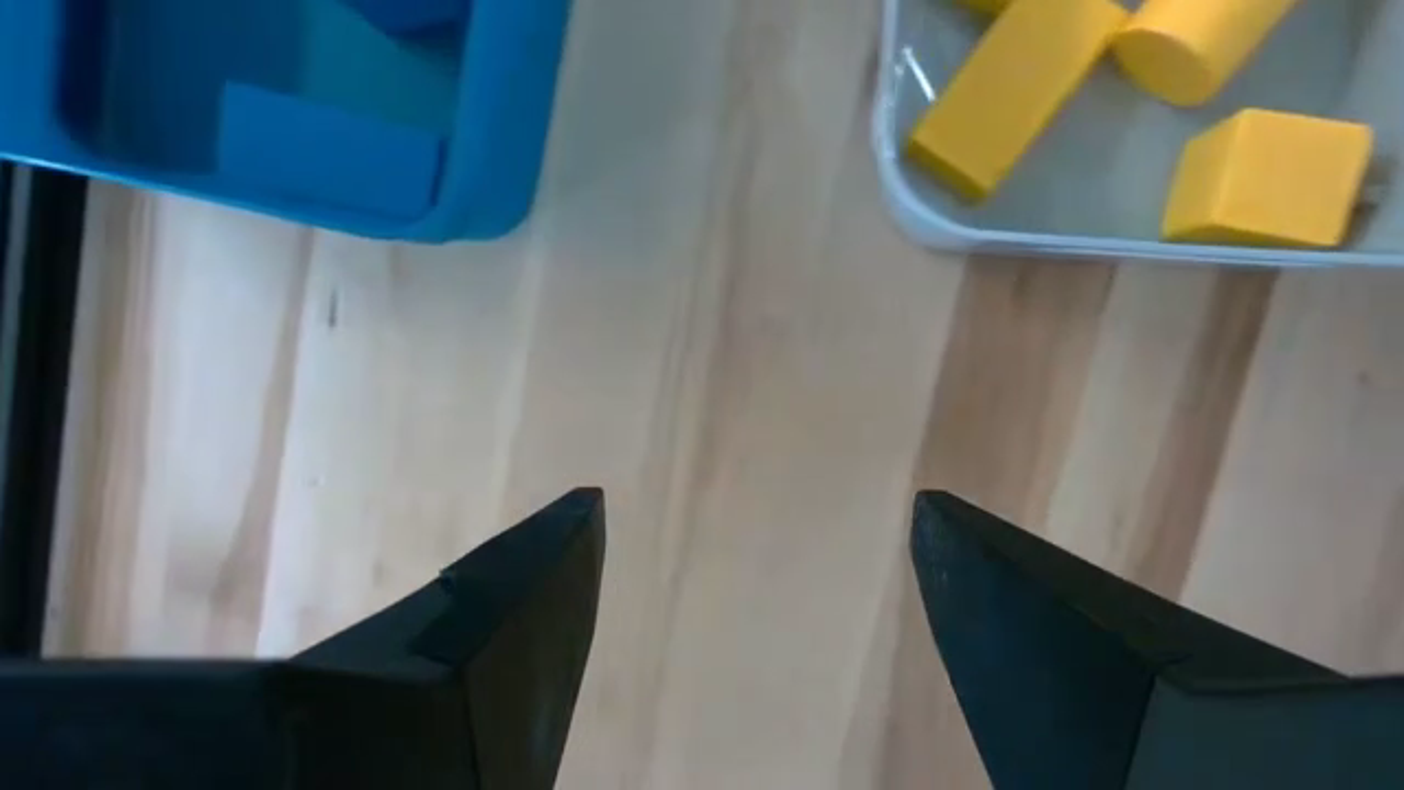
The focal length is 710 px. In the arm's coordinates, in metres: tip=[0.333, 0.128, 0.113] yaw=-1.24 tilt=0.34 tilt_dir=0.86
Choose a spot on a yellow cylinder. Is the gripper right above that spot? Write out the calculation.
Yellow cylinder: at (1187, 42)
Going straight down, the gripper lands at: (807, 439)
Gap right in the picture: about 0.097 m
Gap up in the picture: about 0.104 m
Picture right, in the arm's axes = (cos(yaw), sin(yaw)) = (cos(-1.24), sin(-1.24)) = (0.325, -0.946)
Picture up, in the arm's axes = (-sin(yaw), cos(yaw)) = (0.946, 0.325)
Move = gap right * picture right + gap up * picture up = 0.097 * (0.325, -0.946) + 0.104 * (0.946, 0.325) = (0.130, -0.058) m
Target = tip + move = (0.333, 0.128) + (0.130, -0.058) = (0.463, 0.070) m
Distance to move = sqrt(0.130^2 + (-0.058)^2) = 0.142 m
Lined up (within 0.02 m)? 0.142 >= 0.02, so no
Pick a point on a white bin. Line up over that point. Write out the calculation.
White bin: at (1076, 207)
Going straight down, the gripper lands at: (807, 439)
Gap right in the picture: about 0.080 m
Gap up in the picture: about 0.070 m
Picture right, in the arm's axes = (cos(yaw), sin(yaw)) = (cos(-1.24), sin(-1.24)) = (0.325, -0.946)
Picture up, in the arm's axes = (-sin(yaw), cos(yaw)) = (0.946, 0.325)
Move = gap right * picture right + gap up * picture up = 0.080 * (0.325, -0.946) + 0.070 * (0.946, 0.325) = (0.092, -0.053) m
Target = tip + move = (0.333, 0.128) + (0.092, -0.053) = (0.425, 0.075) m
Distance to move = sqrt(0.092^2 + (-0.053)^2) = 0.106 m
Lined up before the move (within 0.02 m)? 0.106 >= 0.02, so no
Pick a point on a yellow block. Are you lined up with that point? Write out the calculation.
Yellow block: at (1021, 75)
Going straight down, the gripper lands at: (807, 439)
Gap right in the picture: about 0.060 m
Gap up in the picture: about 0.104 m
Picture right, in the arm's axes = (cos(yaw), sin(yaw)) = (cos(-1.24), sin(-1.24)) = (0.325, -0.946)
Picture up, in the arm's axes = (-sin(yaw), cos(yaw)) = (0.946, 0.325)
Move = gap right * picture right + gap up * picture up = 0.060 * (0.325, -0.946) + 0.104 * (0.946, 0.325) = (0.118, -0.023) m
Target = tip + move = (0.333, 0.128) + (0.118, -0.023) = (0.451, 0.105) m
Distance to move = sqrt(0.118^2 + (-0.023)^2) = 0.120 m
Lined up (within 0.02 m)? 0.120 >= 0.02, so no
